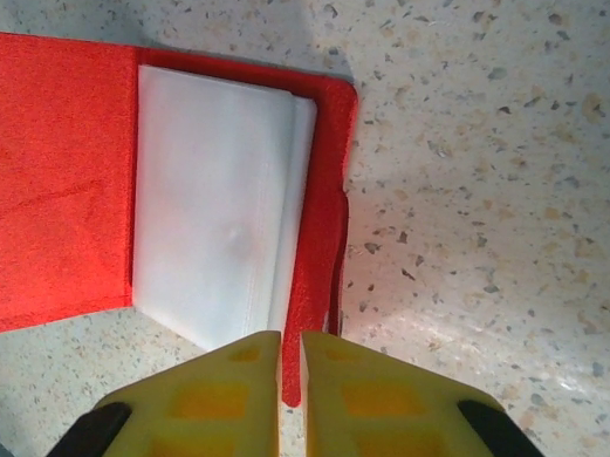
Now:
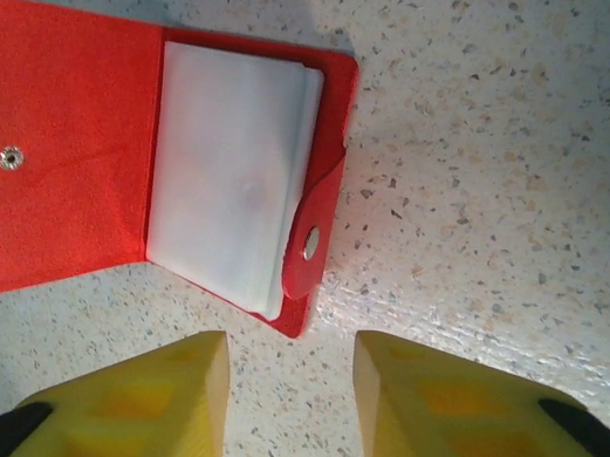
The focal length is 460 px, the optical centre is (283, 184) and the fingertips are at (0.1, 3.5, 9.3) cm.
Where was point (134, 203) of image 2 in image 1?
[113, 245]
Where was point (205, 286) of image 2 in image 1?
[193, 340]
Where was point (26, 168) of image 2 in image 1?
out of view
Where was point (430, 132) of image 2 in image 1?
[448, 178]
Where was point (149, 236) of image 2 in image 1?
[133, 281]
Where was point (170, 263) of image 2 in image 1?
[156, 313]
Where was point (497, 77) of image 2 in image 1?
[534, 111]
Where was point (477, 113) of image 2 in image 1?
[508, 155]
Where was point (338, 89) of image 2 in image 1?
[335, 122]
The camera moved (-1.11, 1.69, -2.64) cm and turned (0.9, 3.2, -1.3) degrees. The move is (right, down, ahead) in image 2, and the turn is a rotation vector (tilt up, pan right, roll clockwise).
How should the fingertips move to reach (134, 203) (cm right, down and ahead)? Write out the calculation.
Match in image 1: (113, 245)
Lens distortion: small
Corrected for the turn = (113, 245) rotated by (-0.9, -3.2, 1.3) degrees = (81, 250)
Parallax in x = 81 − 134 = -53 px
Pixels from centre = 81 − 283 = -202 px
Depth = (focal length × move right − pixels from centre × move ahead) ÷ parallax = (460 × (-1.11) − (-202) × (-2.64)) ÷ (-53) = (-510.6 − 533.28) ÷ (-53) = -1043.88 ÷ (-53) = 19.7 cm
Right of the camera = (x − centre x) × depth ÷ focal length = (134 − 283) × 19.7 ÷ 460 = -6.4 cm
Down from the camera = (y − centre y) × depth ÷ focal length = (203 − 184) × 19.7 ÷ 460 = 0.8 cm
From the fingertips = (right, down, depth) − fingertips = (-6.4, 0.8, 19.7) − (0.1, 3.5, 9.3) = (-6.5, -2.7, 10.4) cm
Between the fingers? no
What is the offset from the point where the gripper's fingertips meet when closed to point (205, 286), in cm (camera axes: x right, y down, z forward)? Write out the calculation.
Match in image 1: (193, 340)
Lens distortion: small
Corrected for the turn = (193, 340) rotated by (-0.9, -3.2, 1.3) degrees = (162, 348)
Parallax in y = 348 − 286 = 62 px
Pixels from centre = 348 − 184 = 164 px
Depth = (focal length × move down − pixels from centre × move ahead) ÷ parallax = (460 × 1.69 − 164 × (-2.64)) ÷ 62 = (777.4 − (-432.96)) ÷ 62 = 1210.36 ÷ 62 = 19.5 cm
Right of the camera = (x − centre x) × depth ÷ focal length = (205 − 283) × 19.5 ÷ 460 = -3.3 cm
Down from the camera = (y − centre y) × depth ÷ focal length = (286 − 184) × 19.5 ÷ 460 = 4.3 cm
From the fingertips = (right, down, depth) − fingertips = (-3.3, 4.3, 19.5) − (0.1, 3.5, 9.3) = (-3.4, 0.8, 10.2) cm
Between the fingers? no
